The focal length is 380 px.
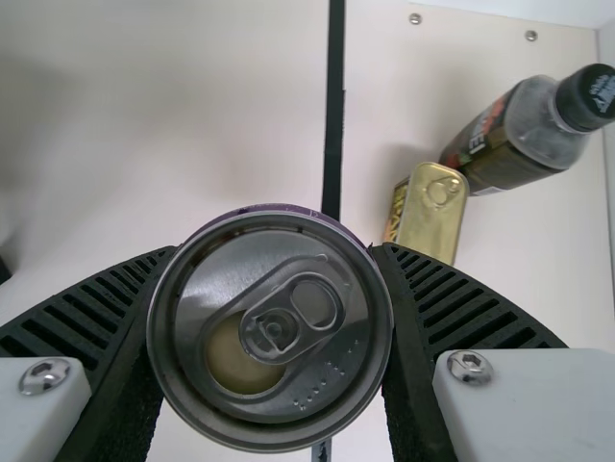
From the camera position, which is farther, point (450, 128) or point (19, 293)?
point (450, 128)

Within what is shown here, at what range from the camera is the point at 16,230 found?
331 millimetres

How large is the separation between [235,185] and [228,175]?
12 millimetres

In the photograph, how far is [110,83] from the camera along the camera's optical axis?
361 millimetres

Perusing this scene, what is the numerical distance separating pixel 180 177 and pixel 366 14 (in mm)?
266

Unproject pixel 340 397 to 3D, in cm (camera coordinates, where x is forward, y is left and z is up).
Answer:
(8.4, -0.7, -3.7)

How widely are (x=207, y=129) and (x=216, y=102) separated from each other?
3.0cm

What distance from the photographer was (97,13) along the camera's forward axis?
37.0 centimetres

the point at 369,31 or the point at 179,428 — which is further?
the point at 369,31

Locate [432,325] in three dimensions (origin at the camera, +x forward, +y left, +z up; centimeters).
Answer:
(8.2, -2.7, -2.1)

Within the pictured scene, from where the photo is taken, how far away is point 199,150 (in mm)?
362

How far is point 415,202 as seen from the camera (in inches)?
13.21

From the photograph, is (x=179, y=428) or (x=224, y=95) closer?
(x=179, y=428)

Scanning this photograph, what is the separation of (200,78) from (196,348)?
350 millimetres

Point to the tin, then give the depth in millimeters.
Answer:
[430, 222], 334 millimeters

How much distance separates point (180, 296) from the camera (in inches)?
3.34

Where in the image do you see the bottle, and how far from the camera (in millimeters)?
(504,144), 282 millimeters

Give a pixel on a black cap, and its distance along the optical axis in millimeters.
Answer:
(588, 97), 234 millimeters

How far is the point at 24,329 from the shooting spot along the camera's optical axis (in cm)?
7.4

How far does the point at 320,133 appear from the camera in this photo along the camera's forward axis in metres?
0.382
